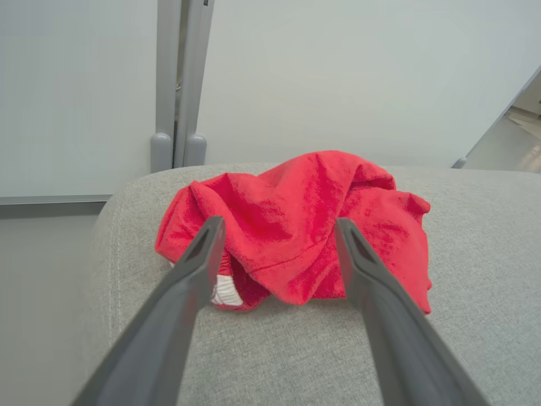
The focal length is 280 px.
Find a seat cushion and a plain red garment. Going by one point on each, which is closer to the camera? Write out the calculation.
Seat cushion: pixel (531, 272), depth: about 31.0 cm
Plain red garment: pixel (280, 206), depth: about 18.8 cm
Comparison: 18.8 < 31.0
Closer to the camera: plain red garment
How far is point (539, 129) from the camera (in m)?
3.035
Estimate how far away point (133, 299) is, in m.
0.202
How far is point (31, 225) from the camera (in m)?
0.565
